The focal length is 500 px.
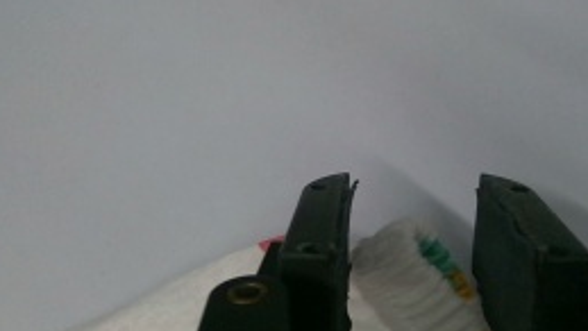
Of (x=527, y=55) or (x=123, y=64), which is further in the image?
(x=123, y=64)

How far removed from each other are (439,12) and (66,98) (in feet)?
0.43

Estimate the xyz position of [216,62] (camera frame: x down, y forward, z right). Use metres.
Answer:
(-0.034, 0.170, -0.025)

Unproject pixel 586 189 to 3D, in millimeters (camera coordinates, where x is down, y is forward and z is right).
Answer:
(6, 112, 72)

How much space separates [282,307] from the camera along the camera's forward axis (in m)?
0.07

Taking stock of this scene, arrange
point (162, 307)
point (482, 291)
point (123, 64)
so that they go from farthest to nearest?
point (123, 64) > point (162, 307) > point (482, 291)

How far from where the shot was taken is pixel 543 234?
69mm

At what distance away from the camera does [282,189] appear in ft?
0.46

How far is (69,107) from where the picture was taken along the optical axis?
0.18 metres

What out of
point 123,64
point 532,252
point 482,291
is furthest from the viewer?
point 123,64

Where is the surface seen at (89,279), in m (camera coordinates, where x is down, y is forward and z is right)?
(0.033, 0.149, -0.057)

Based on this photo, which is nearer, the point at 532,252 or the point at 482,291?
the point at 532,252

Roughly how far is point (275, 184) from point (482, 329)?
0.07 meters

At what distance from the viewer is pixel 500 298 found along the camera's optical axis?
0.08 m

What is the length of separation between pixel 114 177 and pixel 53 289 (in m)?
0.04

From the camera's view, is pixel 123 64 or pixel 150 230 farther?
pixel 123 64

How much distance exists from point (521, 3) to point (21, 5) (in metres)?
0.19

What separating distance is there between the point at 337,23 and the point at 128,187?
0.272ft

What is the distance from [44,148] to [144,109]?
1.46 inches

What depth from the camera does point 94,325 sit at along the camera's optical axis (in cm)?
14.0

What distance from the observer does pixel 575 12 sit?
133 mm

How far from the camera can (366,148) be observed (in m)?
0.14

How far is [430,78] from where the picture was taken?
0.460 ft
